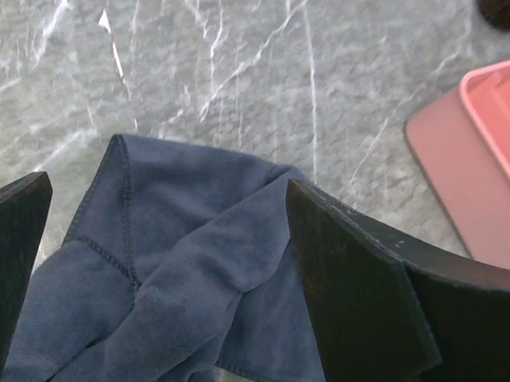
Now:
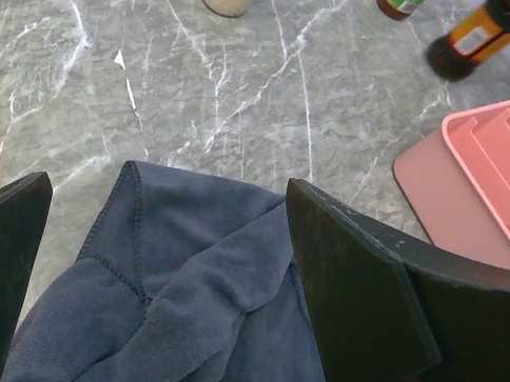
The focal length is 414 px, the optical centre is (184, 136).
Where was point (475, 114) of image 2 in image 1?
[499, 69]
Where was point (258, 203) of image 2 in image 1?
[257, 175]
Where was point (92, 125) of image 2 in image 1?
[76, 97]
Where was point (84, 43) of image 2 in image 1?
[65, 5]
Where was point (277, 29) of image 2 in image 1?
out of view
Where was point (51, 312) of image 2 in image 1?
[35, 300]
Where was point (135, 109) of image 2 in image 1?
[122, 77]
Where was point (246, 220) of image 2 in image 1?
[243, 193]
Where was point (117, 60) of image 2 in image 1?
[102, 22]
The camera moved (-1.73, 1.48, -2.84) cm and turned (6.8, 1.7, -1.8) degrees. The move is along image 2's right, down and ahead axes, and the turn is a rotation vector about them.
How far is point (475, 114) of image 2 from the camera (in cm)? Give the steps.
Match in image 1: (499, 69)
Lens distortion: too large to triangulate
Estimated depth ≈ 40.6 cm
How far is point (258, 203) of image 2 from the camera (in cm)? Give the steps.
Match in image 1: (257, 175)
Lens distortion: small
With the camera's turn undone = (257, 175) rotated by (-6.8, -1.7, 1.8) degrees = (244, 227)
Parallax in y = 227 - 203 = 24 px
Pixels from centre = 227 - 136 = 91 px
Depth = (focal length · move down - pixels from centre · move ahead) / parallax = (414 · 1.48 - 91 · (-2.84)) / 24 = (612.72 - (-258.44)) / 24 = 871.16 / 24 = 36.3 cm
